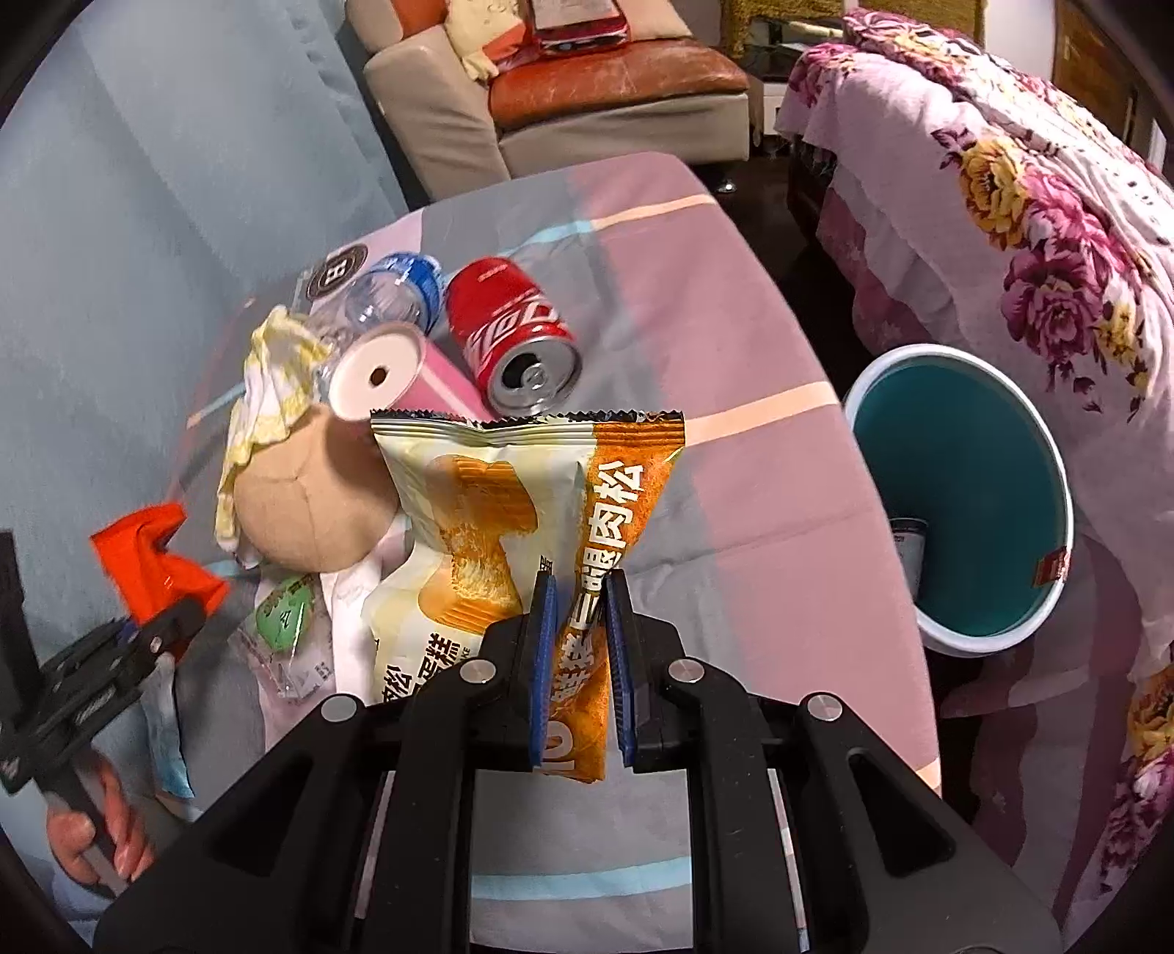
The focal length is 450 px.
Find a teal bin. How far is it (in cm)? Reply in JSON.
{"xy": [955, 445], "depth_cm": 31.3}
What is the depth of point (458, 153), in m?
0.89
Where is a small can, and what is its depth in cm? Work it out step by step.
Pixel: (523, 359)
Endpoints: (465, 359), (557, 313)
Size in pixels = √((557 − 465)² + (359 − 313)²) = 103 px
True size ≈ 5.5 cm
Distance = focal length × true size ÷ size in pixels = 450 × 5.5 ÷ 103 = 24.0 cm
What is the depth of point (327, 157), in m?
0.61
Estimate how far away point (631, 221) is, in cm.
31.9
